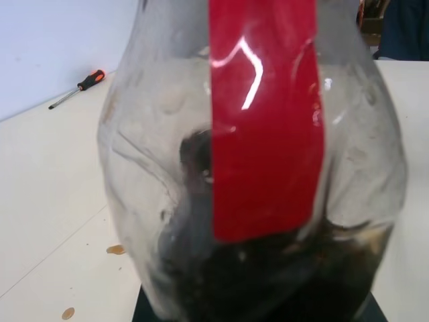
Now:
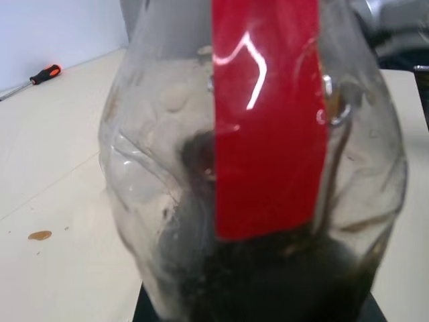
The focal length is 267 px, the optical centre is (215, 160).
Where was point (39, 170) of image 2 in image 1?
[103, 179]
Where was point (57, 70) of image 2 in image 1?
[102, 75]
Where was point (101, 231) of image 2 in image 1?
hidden
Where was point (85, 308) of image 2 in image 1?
out of view
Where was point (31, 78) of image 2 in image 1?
[78, 85]
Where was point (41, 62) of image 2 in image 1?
[86, 68]
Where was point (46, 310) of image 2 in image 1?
out of view
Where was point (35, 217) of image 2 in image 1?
[109, 229]
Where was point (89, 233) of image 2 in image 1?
hidden
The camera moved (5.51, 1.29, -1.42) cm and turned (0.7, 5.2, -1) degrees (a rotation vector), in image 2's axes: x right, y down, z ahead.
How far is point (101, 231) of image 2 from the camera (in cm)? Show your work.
Match in image 1: hidden, so can't triangulate
Depth by eye ≈ 26.3 cm
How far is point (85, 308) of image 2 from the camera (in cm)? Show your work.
Match in image 1: out of view, so can't triangulate
Depth by eye ≈ 20.2 cm
